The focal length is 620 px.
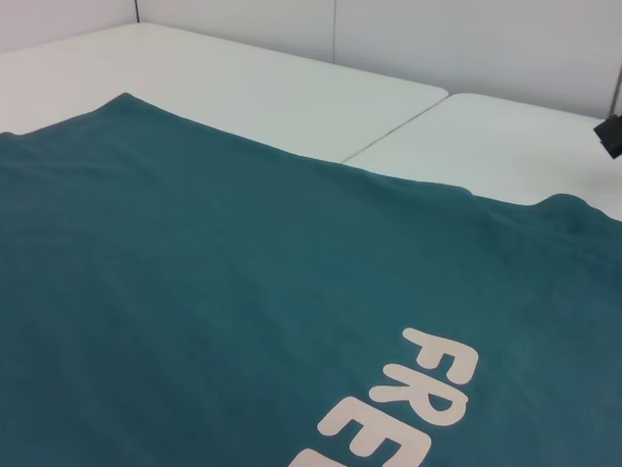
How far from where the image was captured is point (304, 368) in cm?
35.4

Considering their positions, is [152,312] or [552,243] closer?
[152,312]

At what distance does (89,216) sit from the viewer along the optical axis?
19.36 inches

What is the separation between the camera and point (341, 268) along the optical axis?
43.9cm

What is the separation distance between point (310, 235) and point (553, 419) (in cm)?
21.7

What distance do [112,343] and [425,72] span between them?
0.602 metres

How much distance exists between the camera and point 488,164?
0.602 metres

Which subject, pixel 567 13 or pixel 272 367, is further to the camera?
pixel 567 13

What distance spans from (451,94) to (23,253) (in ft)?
1.896

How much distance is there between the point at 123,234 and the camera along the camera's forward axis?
0.471m

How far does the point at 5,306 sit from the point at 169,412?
5.78 inches

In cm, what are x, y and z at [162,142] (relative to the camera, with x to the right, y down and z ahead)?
(-14.7, -9.1, 61.7)

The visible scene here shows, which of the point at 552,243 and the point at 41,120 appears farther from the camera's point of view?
the point at 41,120

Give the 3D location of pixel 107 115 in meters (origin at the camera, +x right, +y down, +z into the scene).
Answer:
(-0.220, -0.128, 0.673)

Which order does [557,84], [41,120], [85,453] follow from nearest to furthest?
[85,453], [41,120], [557,84]

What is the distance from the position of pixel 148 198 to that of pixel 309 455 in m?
0.289

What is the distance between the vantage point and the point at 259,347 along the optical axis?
0.368m

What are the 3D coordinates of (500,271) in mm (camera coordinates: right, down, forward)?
(132, 27, 439)

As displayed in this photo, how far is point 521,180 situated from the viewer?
57.2 cm

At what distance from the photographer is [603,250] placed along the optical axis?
0.463 metres

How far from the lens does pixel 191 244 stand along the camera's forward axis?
46.1 cm

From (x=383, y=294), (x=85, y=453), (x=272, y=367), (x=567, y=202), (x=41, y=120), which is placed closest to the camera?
(x=85, y=453)

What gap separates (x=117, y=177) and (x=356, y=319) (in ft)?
0.902
